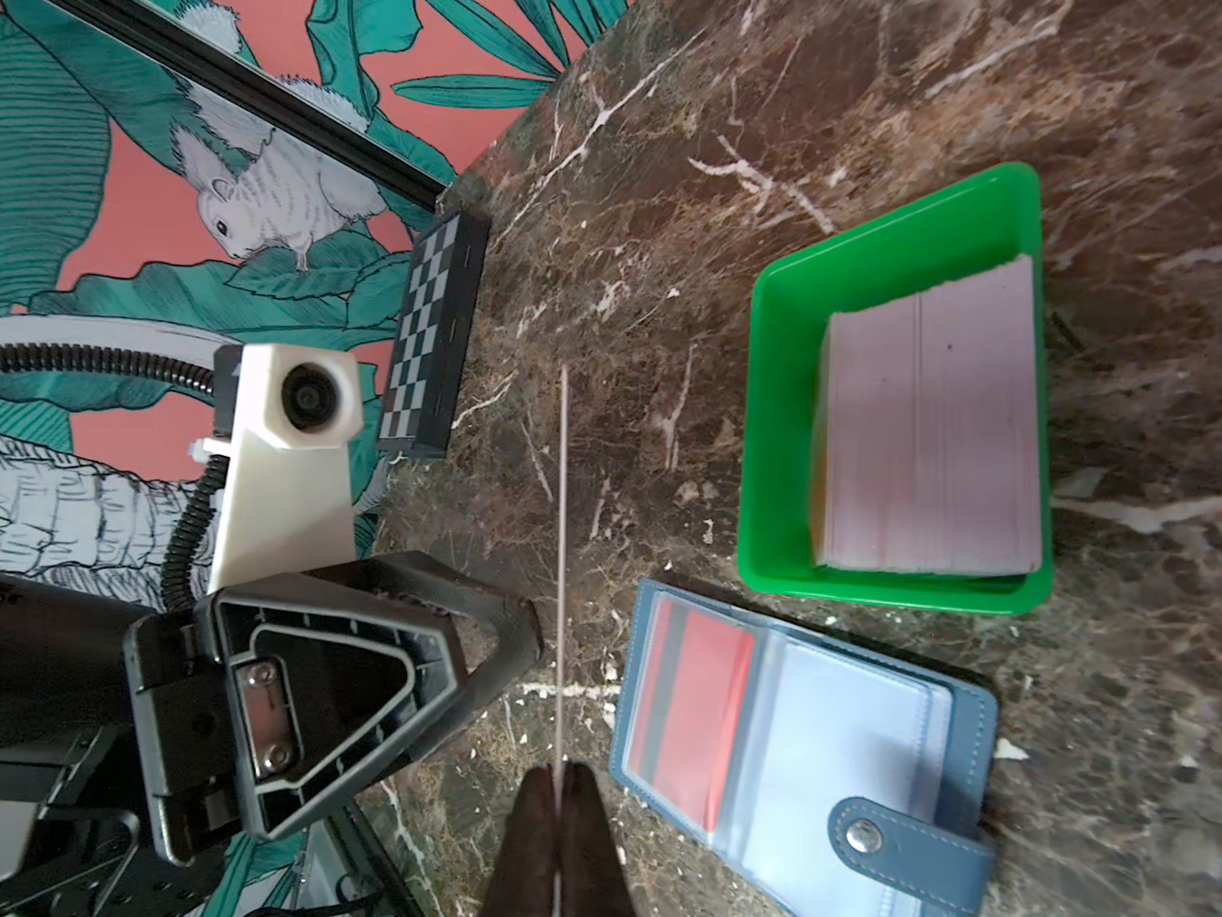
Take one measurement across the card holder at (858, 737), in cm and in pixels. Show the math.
Physical size ≈ 16.0 cm
Edges: (616, 714), (978, 834)
Apparent size = √((978 - 616)² + (834 - 714)²) = 381 px
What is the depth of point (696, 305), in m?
0.319
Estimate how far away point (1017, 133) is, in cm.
20.4
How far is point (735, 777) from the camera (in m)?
0.235
